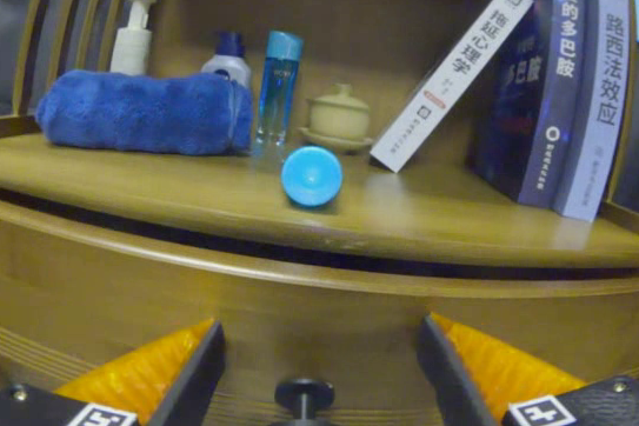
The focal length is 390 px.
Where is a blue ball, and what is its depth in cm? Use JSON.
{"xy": [312, 175], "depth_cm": 20.3}
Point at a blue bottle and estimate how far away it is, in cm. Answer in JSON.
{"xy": [279, 86], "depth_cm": 40.5}
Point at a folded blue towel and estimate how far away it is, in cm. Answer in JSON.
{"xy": [144, 113], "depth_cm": 25.8}
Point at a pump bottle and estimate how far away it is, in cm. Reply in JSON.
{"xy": [133, 35], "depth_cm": 37.3}
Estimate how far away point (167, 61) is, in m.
0.470
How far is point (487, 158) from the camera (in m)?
0.396
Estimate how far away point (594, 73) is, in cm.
24.3
